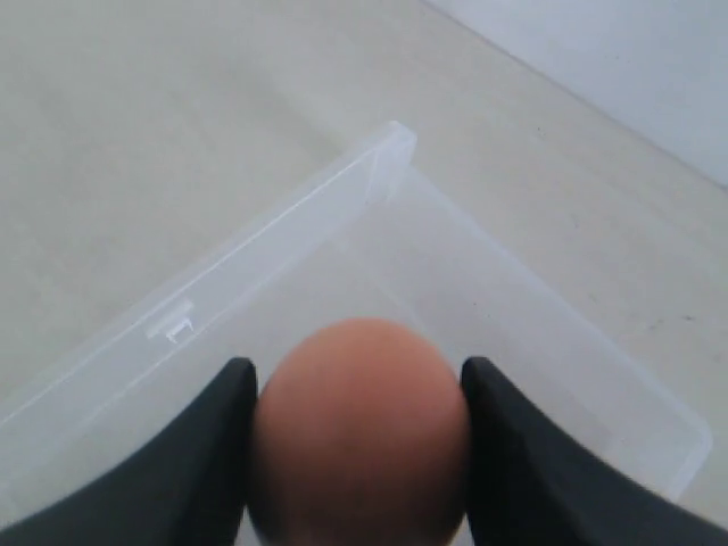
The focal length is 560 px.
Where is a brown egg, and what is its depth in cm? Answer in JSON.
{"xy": [327, 480], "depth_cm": 9.2}
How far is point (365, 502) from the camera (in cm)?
9.0
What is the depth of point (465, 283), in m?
0.369
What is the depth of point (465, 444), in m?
0.100
